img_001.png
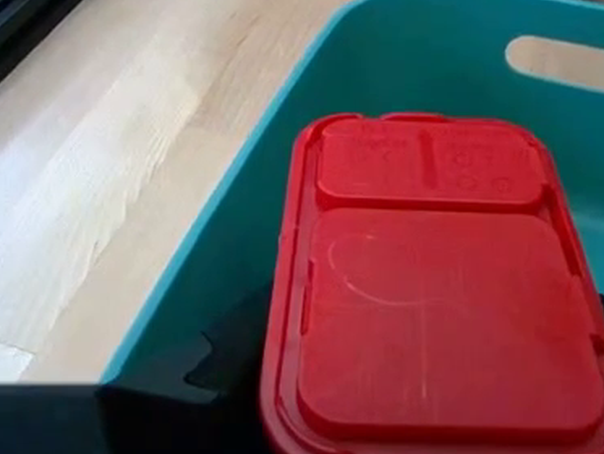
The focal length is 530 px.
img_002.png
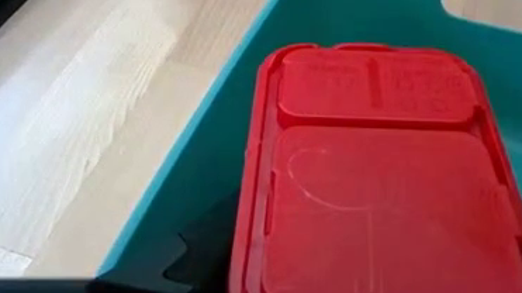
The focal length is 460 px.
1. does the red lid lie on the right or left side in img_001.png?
Right.
